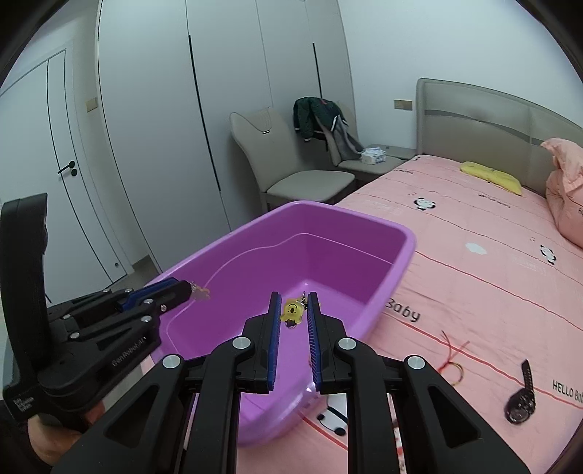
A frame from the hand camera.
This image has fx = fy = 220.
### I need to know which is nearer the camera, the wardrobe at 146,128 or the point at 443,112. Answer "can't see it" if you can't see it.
The wardrobe at 146,128.

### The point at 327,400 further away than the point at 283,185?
No.

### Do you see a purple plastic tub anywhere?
Yes.

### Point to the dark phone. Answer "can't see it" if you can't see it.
can't see it

